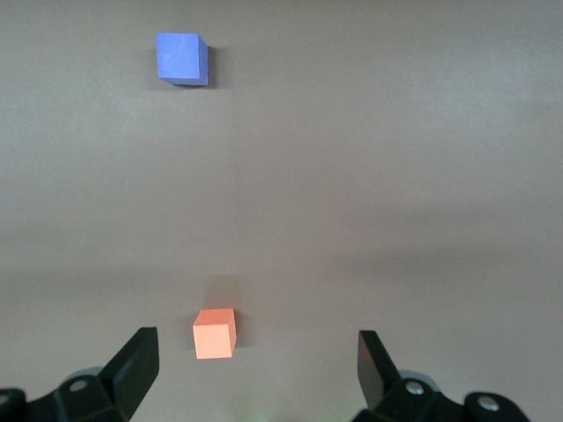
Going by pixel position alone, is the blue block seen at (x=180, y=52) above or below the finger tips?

above

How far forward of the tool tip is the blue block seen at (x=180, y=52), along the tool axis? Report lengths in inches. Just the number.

13.7

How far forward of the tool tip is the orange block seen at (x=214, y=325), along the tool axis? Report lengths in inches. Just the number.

15.4

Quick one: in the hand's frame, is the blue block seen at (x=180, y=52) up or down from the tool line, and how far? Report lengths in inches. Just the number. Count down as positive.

-9.8

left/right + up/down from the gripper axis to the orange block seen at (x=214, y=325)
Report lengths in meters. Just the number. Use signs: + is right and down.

(-0.103, 0.177)

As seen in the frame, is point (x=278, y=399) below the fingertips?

yes

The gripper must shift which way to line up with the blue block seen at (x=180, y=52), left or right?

left

